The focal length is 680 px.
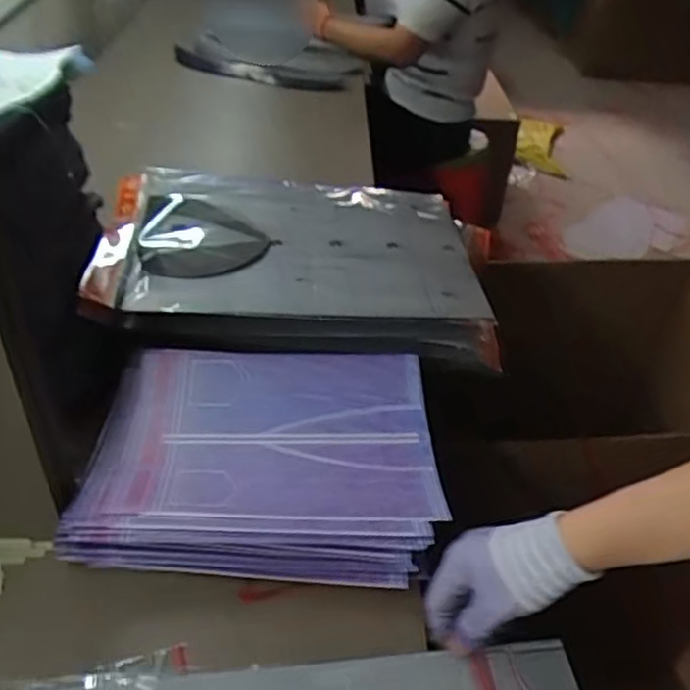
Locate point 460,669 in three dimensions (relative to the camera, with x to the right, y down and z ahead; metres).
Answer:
(0.083, 0.234, 0.488)

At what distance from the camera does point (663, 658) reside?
1.182 m

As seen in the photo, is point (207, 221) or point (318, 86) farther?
point (318, 86)

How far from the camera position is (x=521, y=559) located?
0.461 meters

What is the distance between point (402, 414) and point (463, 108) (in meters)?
1.498

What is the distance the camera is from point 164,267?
28.93 inches

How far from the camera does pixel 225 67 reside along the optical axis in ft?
5.397

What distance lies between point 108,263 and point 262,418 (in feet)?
0.913

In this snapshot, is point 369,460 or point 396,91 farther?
point 396,91

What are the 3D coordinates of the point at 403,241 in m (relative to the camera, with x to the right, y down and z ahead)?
(0.071, -0.126, 0.829)

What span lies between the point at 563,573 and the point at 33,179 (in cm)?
53.4

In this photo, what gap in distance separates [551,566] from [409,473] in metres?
0.183

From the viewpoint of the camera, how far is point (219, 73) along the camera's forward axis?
1.644m

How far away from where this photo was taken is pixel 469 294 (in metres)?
0.739

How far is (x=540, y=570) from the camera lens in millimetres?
448

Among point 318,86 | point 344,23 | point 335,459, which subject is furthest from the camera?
point 344,23

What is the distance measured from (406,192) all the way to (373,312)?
11.05 inches

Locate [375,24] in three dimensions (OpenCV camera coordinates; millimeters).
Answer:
(81, -840, 1774)

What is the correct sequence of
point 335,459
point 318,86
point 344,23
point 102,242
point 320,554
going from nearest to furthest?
point 320,554 < point 335,459 < point 102,242 < point 318,86 < point 344,23

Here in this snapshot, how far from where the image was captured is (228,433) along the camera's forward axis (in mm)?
638

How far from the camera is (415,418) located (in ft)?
2.159

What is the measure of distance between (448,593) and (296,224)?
1.605 feet
